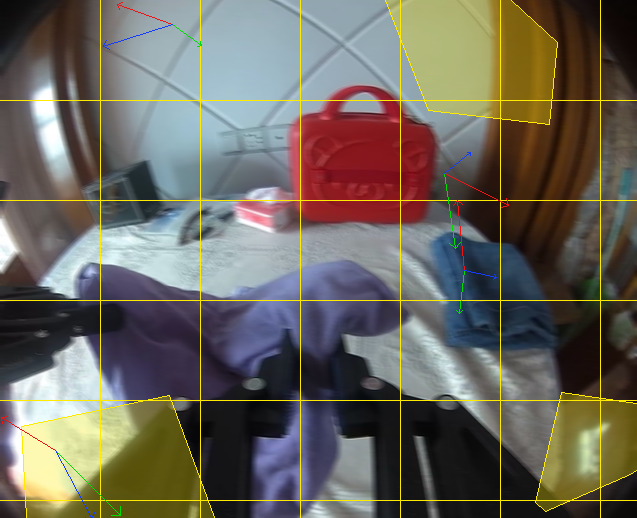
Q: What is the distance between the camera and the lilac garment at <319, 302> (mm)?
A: around 102 mm
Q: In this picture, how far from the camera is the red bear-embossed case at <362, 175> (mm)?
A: around 439 mm
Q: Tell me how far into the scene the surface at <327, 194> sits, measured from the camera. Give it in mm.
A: around 475 mm
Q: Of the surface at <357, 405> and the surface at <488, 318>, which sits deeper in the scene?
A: the surface at <488, 318>
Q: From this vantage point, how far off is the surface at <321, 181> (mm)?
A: around 455 mm
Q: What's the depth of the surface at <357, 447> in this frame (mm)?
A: around 228 mm
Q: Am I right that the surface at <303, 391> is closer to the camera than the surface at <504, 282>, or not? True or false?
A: true
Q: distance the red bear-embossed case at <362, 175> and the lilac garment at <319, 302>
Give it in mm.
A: around 401 mm
